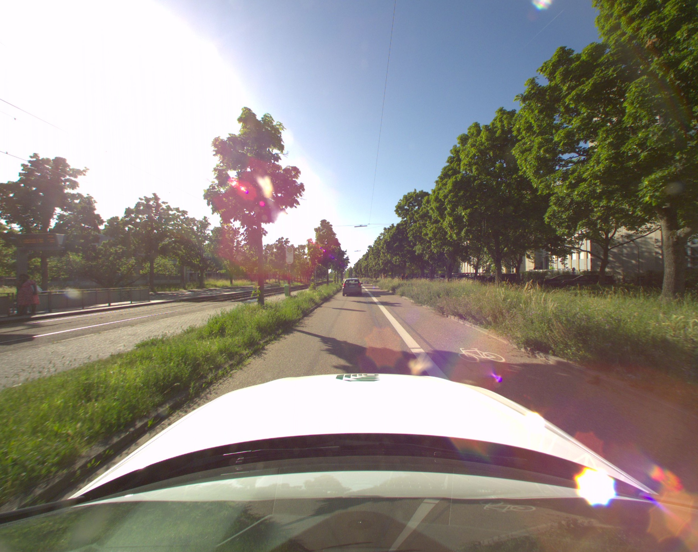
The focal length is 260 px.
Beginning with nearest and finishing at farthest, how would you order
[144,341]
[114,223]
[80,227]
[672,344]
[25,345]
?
[672,344] < [144,341] < [25,345] < [80,227] < [114,223]

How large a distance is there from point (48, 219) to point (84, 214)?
2.32 m

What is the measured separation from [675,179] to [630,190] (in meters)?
0.99

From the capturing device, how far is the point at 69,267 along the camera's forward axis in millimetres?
31708

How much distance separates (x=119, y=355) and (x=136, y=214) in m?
37.2

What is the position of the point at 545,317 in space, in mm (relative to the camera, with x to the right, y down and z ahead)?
(3654, 814, 4992)

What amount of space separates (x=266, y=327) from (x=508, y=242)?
2162 centimetres

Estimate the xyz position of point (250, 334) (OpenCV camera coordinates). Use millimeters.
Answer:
(-2303, 1325, 5834)

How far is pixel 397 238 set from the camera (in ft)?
136

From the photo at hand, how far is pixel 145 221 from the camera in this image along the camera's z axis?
32.8 meters

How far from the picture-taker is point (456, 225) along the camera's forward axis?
762 inches

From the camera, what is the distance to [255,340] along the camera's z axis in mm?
5842

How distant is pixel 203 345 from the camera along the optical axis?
14.0 feet

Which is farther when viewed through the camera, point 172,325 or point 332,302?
point 332,302

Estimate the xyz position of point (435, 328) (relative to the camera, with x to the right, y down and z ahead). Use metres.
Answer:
(2.40, 1.55, 7.66)

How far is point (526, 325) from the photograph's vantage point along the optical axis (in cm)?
513

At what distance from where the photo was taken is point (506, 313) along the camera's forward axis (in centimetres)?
670

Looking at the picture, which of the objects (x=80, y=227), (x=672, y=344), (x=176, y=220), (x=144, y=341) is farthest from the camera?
(x=176, y=220)

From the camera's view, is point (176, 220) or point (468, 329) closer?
point (468, 329)

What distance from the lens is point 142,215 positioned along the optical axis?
1317 inches

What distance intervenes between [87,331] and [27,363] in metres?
4.34

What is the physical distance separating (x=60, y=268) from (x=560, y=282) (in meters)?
55.3

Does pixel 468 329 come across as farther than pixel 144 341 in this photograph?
Yes
